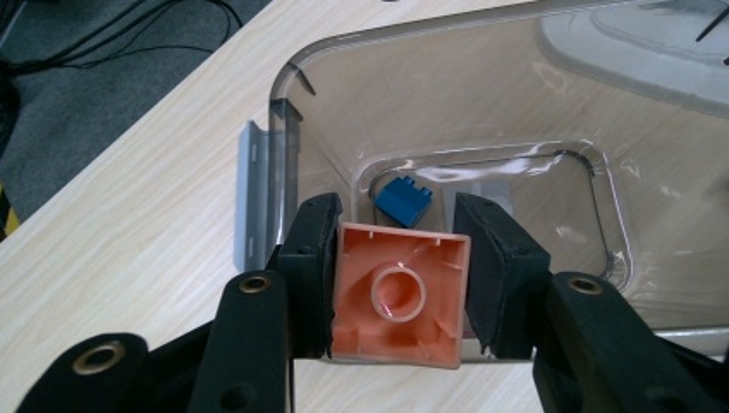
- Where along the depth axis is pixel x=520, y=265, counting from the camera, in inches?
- About 2.9 in.
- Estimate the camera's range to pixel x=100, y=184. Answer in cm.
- About 36.1 cm.
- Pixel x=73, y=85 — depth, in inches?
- About 50.2 in.
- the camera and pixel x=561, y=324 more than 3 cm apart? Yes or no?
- Yes.
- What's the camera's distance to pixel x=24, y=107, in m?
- About 1.287 m.
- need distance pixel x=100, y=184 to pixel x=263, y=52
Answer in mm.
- About 206 mm.
